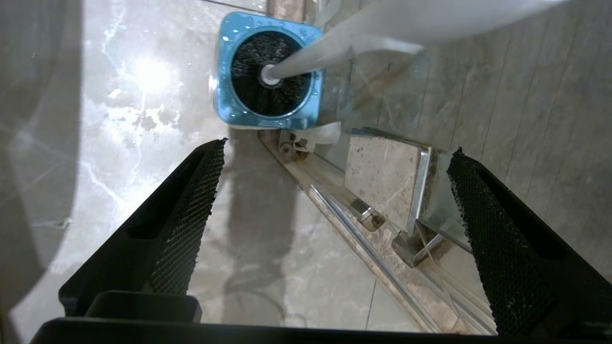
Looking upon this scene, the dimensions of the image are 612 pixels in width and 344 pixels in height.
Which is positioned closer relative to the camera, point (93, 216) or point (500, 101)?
point (93, 216)

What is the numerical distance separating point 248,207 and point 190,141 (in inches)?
5.37

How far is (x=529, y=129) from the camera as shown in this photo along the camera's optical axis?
2.077 feet

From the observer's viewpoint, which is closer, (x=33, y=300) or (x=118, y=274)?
(x=118, y=274)

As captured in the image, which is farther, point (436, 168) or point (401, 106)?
point (401, 106)

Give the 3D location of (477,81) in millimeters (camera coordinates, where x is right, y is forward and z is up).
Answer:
(316, 572, 165)

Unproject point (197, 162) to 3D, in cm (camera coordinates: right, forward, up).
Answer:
(-3.6, 10.2, 0.3)

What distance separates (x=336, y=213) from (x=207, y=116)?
0.244 metres

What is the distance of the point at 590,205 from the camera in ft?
2.407

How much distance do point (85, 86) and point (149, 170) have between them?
130mm

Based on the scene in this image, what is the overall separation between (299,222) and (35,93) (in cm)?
40.0

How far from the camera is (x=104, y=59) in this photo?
385mm

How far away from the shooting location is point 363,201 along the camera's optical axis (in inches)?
9.41

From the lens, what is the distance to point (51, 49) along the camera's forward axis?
366 millimetres

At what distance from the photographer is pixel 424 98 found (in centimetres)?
53.7

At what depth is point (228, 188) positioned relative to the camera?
1.569 feet

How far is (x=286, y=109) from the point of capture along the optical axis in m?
0.301

